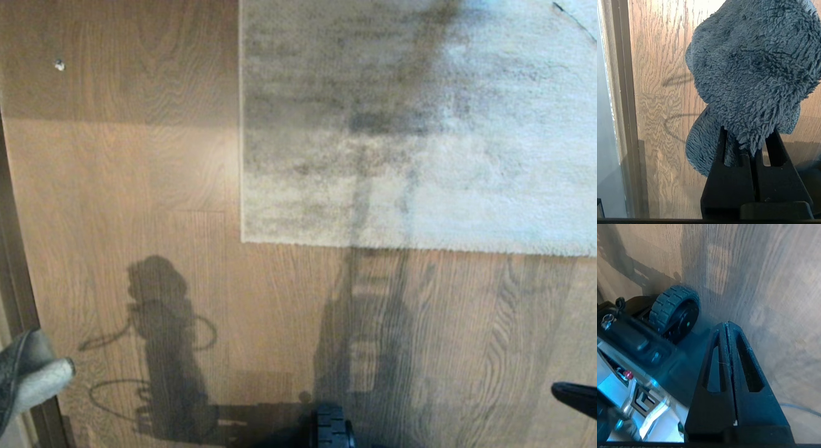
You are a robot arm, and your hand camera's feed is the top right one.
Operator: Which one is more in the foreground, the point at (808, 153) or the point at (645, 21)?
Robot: point at (645, 21)
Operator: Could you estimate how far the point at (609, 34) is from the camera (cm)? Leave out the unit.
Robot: 39.2
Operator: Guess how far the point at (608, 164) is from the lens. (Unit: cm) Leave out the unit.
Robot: 47.6
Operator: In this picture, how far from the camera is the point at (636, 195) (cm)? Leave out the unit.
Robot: 63.1
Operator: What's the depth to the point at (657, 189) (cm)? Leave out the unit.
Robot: 65.9
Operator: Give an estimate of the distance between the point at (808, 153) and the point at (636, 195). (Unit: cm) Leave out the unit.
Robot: 52.4
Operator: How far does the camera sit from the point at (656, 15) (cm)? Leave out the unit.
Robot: 43.2
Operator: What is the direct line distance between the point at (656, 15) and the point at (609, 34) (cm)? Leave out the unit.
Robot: 10.2
